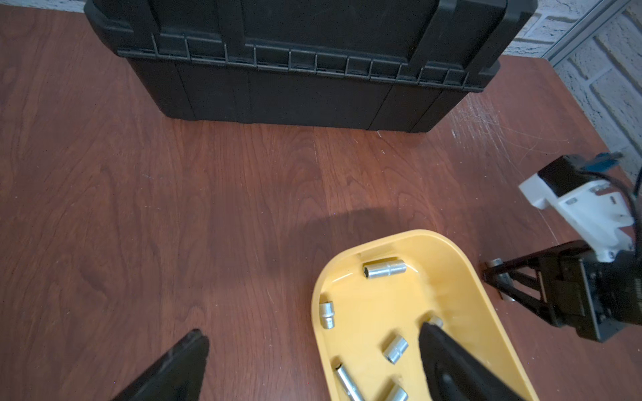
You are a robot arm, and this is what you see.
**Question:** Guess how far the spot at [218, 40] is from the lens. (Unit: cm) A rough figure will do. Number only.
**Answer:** 20

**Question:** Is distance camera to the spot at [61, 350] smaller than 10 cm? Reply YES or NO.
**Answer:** NO.

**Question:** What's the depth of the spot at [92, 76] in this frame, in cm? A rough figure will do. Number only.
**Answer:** 29

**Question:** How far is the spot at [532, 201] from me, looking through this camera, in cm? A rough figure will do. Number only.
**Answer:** 24

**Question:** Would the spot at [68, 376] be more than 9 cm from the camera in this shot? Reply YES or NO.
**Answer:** YES.

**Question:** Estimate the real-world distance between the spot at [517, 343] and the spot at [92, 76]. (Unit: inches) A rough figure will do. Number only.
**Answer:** 24

